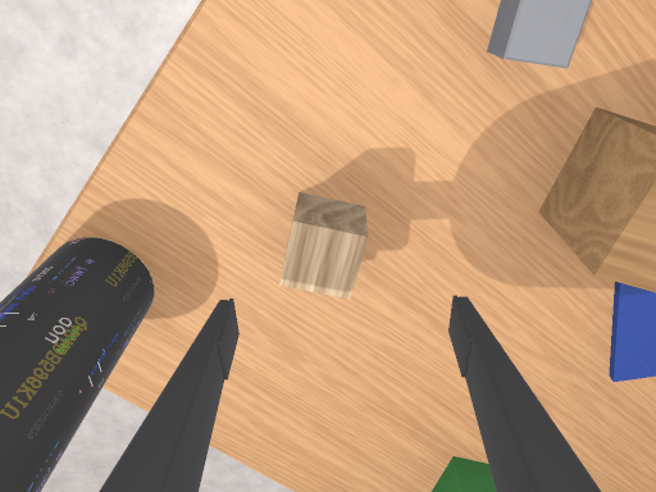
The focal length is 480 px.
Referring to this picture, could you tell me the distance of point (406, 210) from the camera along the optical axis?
0.755ft

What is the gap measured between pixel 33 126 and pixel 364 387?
1.064 m

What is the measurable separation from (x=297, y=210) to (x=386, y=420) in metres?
0.158

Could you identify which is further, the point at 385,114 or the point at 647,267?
the point at 385,114

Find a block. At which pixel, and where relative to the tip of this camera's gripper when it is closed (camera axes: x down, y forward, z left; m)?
(538, 31), offset (-0.101, -0.006, -0.069)

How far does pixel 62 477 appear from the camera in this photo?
1600 mm

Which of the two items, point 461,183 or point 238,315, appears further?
point 238,315

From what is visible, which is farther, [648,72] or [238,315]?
[238,315]

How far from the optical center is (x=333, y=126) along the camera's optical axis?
0.695ft

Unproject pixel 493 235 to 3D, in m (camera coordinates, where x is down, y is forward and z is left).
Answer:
(-0.005, 0.235, -0.081)

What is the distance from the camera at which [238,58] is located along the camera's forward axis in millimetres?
200

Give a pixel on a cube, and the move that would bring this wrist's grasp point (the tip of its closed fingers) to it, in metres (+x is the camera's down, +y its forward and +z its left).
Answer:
(324, 246), offset (-0.025, 0.027, 0.007)

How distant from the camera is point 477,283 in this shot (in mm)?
248

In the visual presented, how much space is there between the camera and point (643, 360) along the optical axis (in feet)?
0.864

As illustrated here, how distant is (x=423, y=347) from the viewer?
26.9cm

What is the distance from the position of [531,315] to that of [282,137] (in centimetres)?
16.0

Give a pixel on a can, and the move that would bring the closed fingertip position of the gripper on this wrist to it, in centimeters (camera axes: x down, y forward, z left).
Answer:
(63, 350), offset (1.3, 0.0, 10.2)

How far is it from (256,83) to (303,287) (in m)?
0.089

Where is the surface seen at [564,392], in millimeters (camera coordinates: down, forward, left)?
(86, 282, -138)

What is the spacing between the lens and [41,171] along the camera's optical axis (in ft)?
3.593
